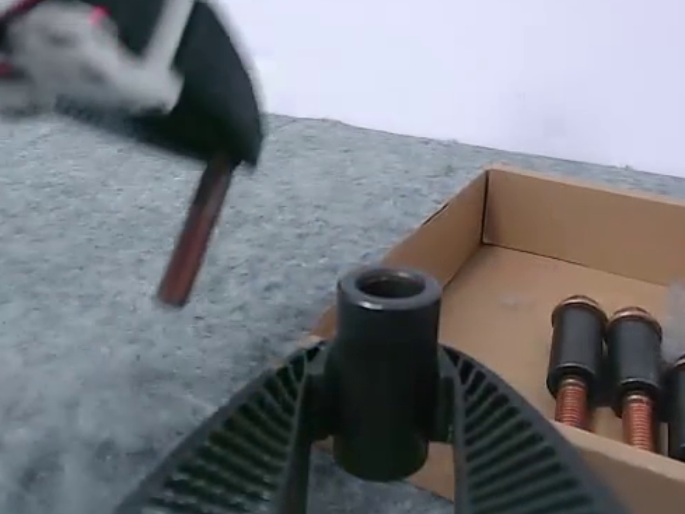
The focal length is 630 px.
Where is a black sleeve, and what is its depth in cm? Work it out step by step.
Position in the image: (384, 369)
Edges: (379, 481), (383, 268)
Apparent size = √((383 − 379)² + (481 − 268)²) = 213 px
Actual size ≈ 3.8 cm
Depth = focal length × actual size ÷ apparent size = 630 × 3.8 ÷ 213 = 11.2 cm
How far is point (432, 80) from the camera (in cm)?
45.7
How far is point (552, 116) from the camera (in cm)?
43.0
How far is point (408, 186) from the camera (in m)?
0.388
